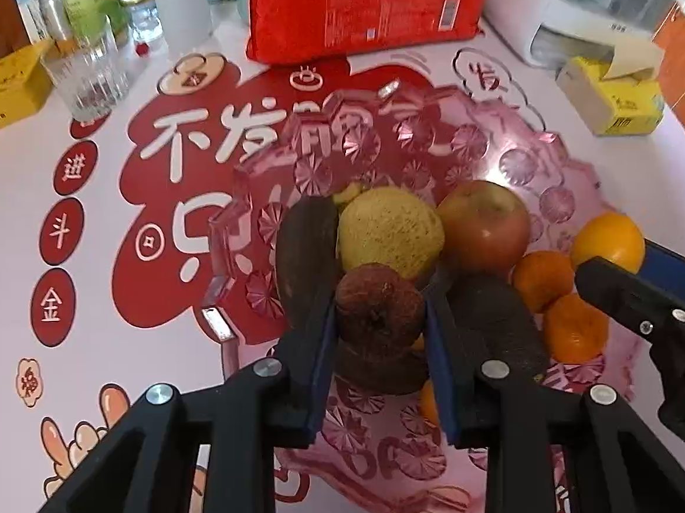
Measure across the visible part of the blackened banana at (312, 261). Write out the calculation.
Actual span: about 3.3 cm
Edges: (275, 263), (337, 260)
Span in the image = sqrt((337 - 275)^2 + (263 - 260)^2) = 62 px
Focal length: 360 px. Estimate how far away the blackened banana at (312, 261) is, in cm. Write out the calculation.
Depth = focal length * actual span / span in the image = 360 * 3.3 / 62 = 19.2 cm
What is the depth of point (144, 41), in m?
0.34
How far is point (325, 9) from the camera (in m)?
0.30
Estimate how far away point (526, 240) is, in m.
0.22
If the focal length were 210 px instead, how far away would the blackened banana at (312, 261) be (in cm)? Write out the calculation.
Depth = focal length * actual span / span in the image = 210 * 3.3 / 62 = 11.2 cm
